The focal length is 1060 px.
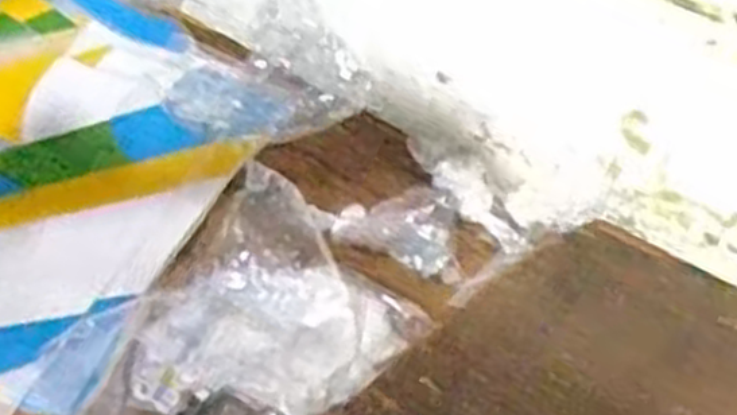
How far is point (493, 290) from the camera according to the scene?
3.106 feet

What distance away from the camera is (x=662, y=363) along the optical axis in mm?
889

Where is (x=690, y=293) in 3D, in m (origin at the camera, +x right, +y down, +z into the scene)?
(0.293, 0.078, 0.970)

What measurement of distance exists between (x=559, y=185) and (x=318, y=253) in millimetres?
263

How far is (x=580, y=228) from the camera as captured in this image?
1.039 metres

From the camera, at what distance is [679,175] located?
99.7cm

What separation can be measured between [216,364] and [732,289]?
48.5 cm

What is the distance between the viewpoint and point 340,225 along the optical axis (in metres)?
1.015

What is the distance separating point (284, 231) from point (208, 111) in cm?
23.5

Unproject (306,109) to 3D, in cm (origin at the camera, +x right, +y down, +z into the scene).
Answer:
(-6.6, -10.4, 112.8)

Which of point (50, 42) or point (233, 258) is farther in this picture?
point (50, 42)

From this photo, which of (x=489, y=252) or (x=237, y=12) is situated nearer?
(x=489, y=252)

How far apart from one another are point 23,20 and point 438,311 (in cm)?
59.6

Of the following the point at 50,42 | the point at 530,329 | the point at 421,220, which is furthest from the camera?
the point at 50,42

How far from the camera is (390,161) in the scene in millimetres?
1148

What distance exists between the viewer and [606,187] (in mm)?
1034

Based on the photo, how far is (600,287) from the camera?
957 millimetres

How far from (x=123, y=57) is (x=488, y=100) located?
41.4cm

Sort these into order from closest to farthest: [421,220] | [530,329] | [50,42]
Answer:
[530,329]
[421,220]
[50,42]

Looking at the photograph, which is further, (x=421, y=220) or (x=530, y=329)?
(x=421, y=220)

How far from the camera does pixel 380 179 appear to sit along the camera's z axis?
3.790 feet

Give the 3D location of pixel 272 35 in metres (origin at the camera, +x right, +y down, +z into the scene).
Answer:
(-0.108, -0.194, 1.201)

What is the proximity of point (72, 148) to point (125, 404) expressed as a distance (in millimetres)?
337
